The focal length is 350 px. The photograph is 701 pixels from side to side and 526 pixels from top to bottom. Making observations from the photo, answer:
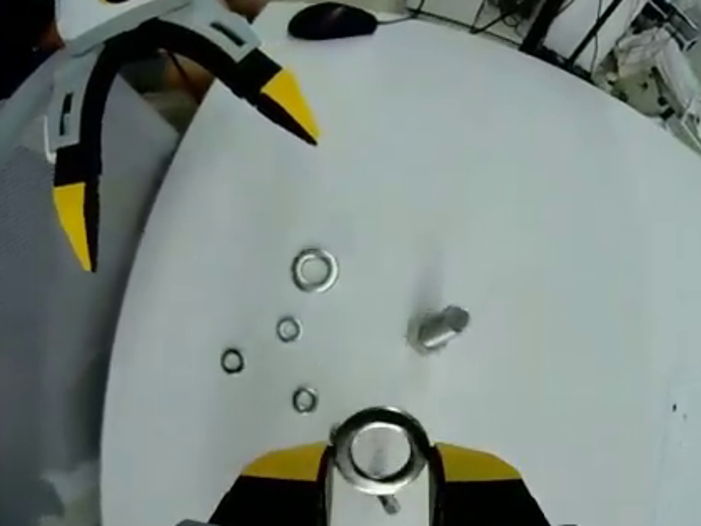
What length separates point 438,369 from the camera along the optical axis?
25.5 centimetres

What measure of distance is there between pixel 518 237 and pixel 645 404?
0.237 metres

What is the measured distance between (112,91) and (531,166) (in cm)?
40.8

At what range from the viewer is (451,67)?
0.375m

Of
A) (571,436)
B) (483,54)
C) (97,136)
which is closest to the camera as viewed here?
(97,136)

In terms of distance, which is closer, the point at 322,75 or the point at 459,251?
the point at 459,251

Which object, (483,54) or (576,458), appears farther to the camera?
(483,54)

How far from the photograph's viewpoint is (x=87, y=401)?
22.6 cm

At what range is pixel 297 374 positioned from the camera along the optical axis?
245 mm

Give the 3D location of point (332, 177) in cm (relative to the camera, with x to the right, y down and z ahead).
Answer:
(-1.5, -7.4, 30.3)

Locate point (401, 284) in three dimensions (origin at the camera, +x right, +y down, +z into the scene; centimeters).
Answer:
(4.0, 1.7, 27.5)

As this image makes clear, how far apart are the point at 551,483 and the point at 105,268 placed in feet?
1.408

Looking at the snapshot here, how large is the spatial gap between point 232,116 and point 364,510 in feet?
1.205

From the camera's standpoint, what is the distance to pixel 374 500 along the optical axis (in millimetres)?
218

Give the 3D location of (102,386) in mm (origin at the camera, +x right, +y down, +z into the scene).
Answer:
(-219, 102, 241)

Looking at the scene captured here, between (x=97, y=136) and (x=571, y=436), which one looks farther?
(x=571, y=436)

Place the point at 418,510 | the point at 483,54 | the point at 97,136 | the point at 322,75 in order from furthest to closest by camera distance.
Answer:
the point at 483,54, the point at 322,75, the point at 418,510, the point at 97,136

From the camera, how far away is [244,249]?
0.274 metres

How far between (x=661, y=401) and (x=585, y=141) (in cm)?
33.3

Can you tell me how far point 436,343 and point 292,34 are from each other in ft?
1.248

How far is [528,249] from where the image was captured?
298 millimetres

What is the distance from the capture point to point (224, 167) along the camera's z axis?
0.298 metres

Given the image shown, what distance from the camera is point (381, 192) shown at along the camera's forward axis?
11.88 inches
